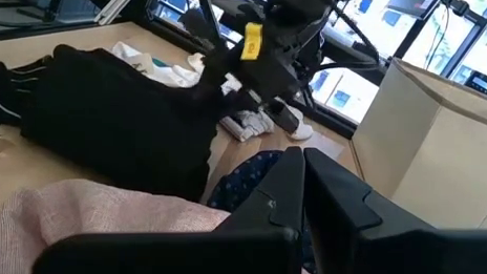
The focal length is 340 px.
left/right distance from the fingertips to the fabric at (9, 244)
Give it in cm. Leave out the unit. Positive means right.

-18.6

How far in front of the end effector tip, along its axis, is the fabric at (9, 244)? Give it in cm. Leave out the unit.

7.8

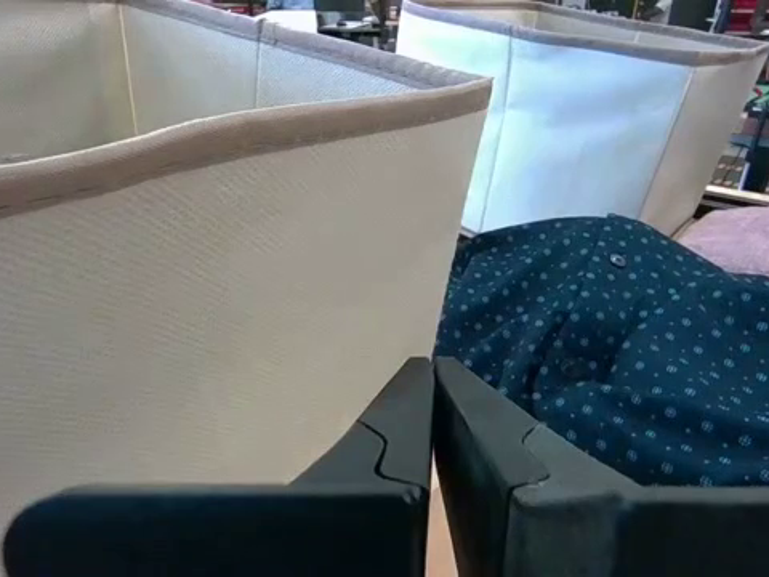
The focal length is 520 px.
left/right distance from the fingertips to the navy dotted shirt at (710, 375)
Give it in cm. Leave out the unit. Use signs: + is right.

15.7

How far in front of the end effector tip, along its axis, is the navy dotted shirt? Give it in cm. Leave out the unit.

14.1

